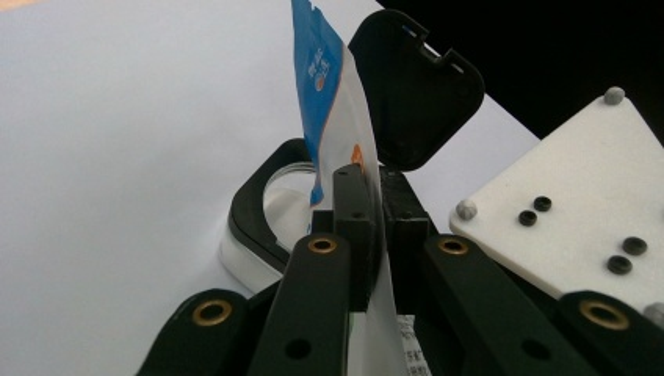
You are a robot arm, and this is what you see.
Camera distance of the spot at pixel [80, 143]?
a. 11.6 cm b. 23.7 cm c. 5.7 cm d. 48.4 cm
b.
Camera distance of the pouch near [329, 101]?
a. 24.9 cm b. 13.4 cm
b.
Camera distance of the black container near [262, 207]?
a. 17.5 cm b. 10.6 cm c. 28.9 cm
a.
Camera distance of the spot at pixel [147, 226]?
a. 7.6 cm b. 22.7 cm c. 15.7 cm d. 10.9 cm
b.
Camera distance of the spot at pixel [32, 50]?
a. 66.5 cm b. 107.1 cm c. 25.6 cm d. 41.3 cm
c.
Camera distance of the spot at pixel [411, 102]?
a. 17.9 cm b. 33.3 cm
a.
